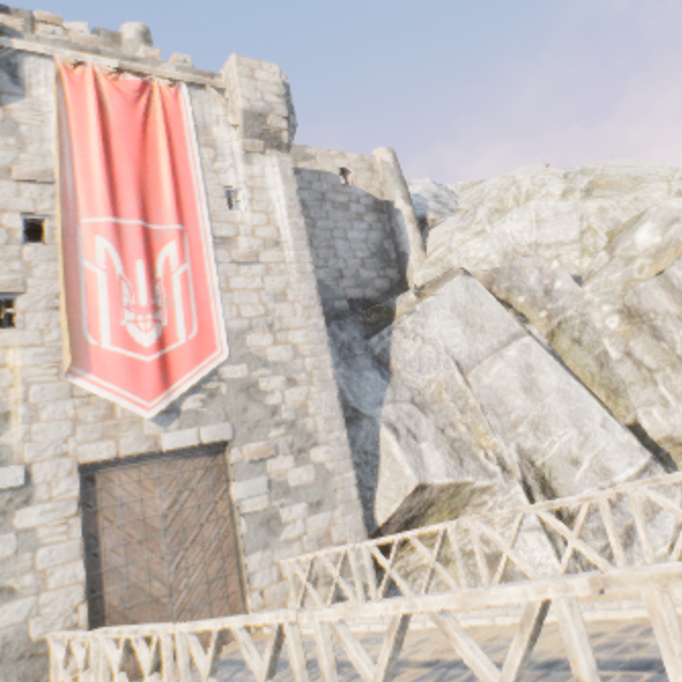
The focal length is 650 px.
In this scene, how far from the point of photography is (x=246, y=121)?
18494 mm

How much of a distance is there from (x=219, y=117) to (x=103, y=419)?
870 centimetres

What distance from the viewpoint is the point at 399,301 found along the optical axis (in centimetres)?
2254

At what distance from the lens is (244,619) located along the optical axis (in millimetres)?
6461

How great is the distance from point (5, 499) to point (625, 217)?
2044cm

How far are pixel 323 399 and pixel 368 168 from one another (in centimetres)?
1122

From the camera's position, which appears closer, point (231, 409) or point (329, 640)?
point (329, 640)

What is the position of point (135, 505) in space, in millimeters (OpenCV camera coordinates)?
(-3958, 3148, 14942)

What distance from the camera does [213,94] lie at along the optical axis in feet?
61.0

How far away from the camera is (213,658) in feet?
23.4

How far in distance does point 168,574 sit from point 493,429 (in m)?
8.99

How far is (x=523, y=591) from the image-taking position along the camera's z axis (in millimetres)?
3564

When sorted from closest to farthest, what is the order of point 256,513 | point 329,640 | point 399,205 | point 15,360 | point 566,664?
point 329,640 → point 566,664 → point 15,360 → point 256,513 → point 399,205

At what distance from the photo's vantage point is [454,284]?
2213 cm

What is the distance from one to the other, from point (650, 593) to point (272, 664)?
4.02 metres

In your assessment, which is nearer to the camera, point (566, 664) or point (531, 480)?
point (566, 664)

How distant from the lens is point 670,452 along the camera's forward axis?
18465mm

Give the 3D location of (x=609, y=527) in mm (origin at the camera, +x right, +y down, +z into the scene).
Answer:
(3314, 2267, 8023)

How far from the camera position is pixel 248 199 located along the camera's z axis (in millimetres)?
18192

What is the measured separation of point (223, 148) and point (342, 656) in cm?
1308

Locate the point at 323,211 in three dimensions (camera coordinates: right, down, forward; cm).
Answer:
(-55, -468, 2329)

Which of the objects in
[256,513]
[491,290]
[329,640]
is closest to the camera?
[329,640]

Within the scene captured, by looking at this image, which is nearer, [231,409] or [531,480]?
[231,409]
